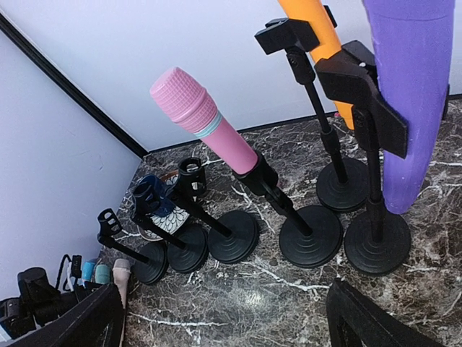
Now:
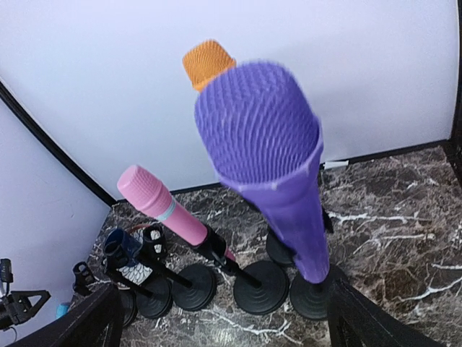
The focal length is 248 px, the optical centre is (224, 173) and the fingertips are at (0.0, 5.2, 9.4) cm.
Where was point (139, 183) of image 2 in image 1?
[176, 86]
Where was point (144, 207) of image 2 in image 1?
[182, 116]
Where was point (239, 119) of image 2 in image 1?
out of view
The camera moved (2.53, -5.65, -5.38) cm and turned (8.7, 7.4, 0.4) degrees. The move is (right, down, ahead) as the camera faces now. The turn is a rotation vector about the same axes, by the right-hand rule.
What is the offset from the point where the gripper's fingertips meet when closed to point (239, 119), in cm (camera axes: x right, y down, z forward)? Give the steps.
Same point in image 1: out of view, so can't triangulate
Depth ≈ 7.9 cm
Right of the camera = (x - centre x) · depth / focal length = (239 - 224) · 7.9 / 248 = 0.5 cm
Down from the camera = (y - centre y) · depth / focal length = (119 - 173) · 7.9 / 248 = -1.7 cm
Offset = (right, down, depth) - fingertips = (0.5, -1.7, 7.9) - (0.0, 5.2, 9.4) = (0.5, -6.9, -1.5) cm
Between the fingers? no
